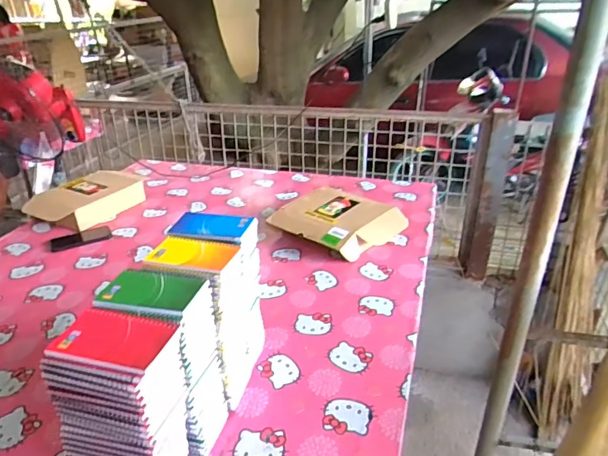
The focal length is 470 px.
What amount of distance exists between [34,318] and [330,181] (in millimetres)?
1102

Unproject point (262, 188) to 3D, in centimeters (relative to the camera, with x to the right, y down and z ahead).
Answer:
(-15.5, -14.9, 176.5)

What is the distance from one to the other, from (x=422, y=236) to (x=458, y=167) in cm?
65.8

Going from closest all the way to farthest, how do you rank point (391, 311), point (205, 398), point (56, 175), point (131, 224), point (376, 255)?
point (205, 398)
point (391, 311)
point (376, 255)
point (131, 224)
point (56, 175)

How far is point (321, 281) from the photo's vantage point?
1.167 m

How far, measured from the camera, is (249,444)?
746 millimetres

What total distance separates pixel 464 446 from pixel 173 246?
1.556m

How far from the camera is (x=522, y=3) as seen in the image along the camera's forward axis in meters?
2.216

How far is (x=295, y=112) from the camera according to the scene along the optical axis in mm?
1847

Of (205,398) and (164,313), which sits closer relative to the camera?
(164,313)

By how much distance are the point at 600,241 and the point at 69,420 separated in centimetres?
178.5

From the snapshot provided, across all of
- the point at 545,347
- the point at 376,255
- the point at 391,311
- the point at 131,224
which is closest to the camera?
the point at 391,311

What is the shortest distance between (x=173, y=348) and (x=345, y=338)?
0.490m

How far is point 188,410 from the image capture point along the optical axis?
65.9cm

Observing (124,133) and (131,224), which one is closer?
(131,224)

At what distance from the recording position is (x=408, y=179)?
1.783 m

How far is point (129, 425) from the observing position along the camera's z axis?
1.770 feet

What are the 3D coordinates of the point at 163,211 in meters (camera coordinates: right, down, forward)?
(-0.478, -0.056, 1.589)

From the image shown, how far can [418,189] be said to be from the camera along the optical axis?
1.722m

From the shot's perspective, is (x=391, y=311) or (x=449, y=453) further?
(x=449, y=453)

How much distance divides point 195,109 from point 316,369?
1411 millimetres

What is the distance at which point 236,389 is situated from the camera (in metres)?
0.814

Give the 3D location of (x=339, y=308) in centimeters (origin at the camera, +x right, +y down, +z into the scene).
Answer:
(8.1, 18.7, 107.3)
